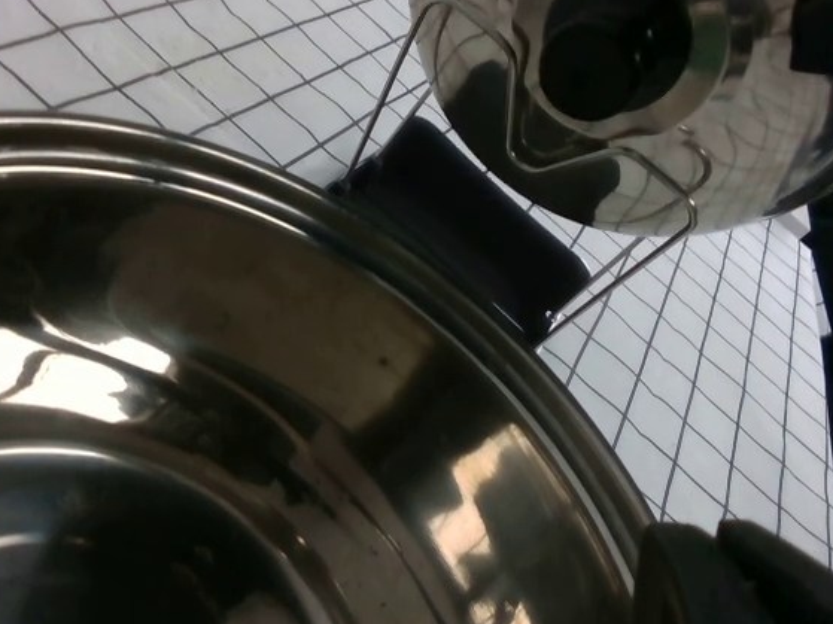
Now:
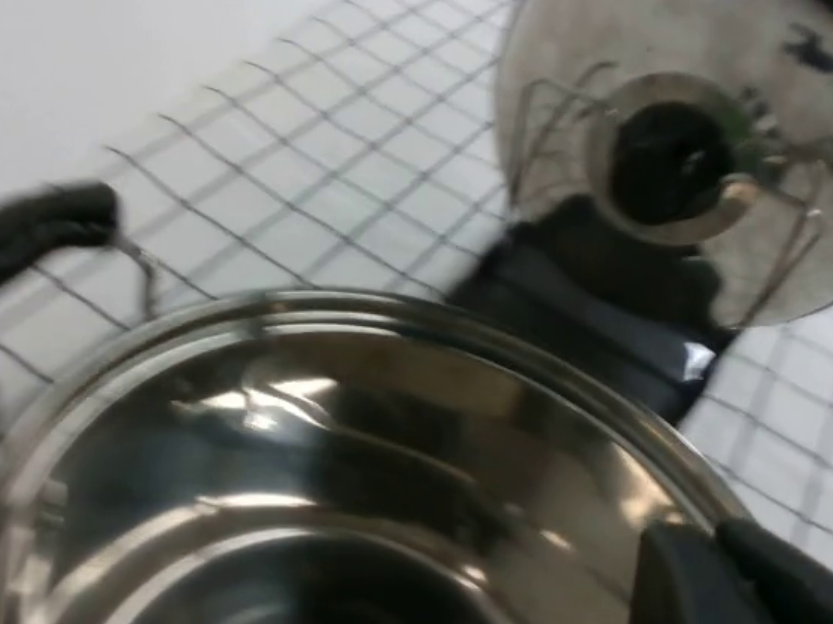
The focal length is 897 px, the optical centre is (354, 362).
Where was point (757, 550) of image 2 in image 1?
on the gripper
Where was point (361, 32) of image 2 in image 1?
out of view
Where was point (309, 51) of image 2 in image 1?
out of view
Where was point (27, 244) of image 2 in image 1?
out of view
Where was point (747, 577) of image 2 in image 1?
on the gripper
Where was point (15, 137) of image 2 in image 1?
out of view
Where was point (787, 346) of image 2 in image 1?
[575, 337]
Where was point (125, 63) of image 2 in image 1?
out of view
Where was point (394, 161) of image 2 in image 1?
[220, 45]
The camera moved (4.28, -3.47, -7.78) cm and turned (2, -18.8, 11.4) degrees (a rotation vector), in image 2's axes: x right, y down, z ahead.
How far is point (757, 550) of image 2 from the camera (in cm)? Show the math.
Same point in image 1: it moves with the camera, so can't triangulate
Depth ≈ 10.1 cm
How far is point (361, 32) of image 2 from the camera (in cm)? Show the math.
Same point in image 1: out of view, so can't triangulate
Depth ≈ 83.0 cm
